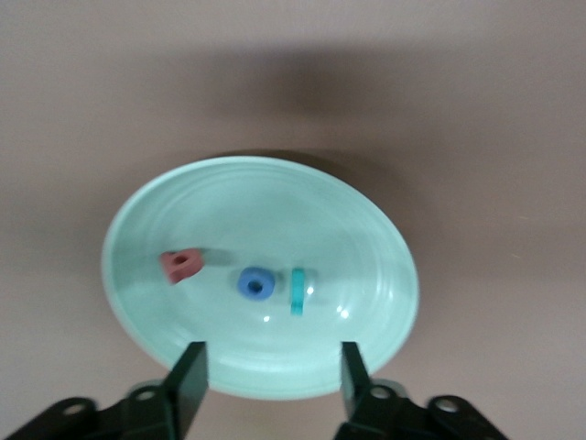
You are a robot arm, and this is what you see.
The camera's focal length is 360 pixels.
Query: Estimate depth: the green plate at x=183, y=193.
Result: 21.2 cm
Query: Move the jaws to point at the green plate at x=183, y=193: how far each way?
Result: Left: 5.7 cm; up: 7.6 cm
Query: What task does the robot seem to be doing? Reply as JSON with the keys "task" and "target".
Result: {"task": "reaching toward a plate, possibly to pick up an item", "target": "small coloured pieces on the plate"}
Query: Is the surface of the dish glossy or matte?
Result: Glossy, with bright reflections
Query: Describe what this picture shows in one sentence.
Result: Two black gripper fingers reach toward a pale aqua plate holding three small pieces, one red, one blue and one teal, on a plain beige surface.
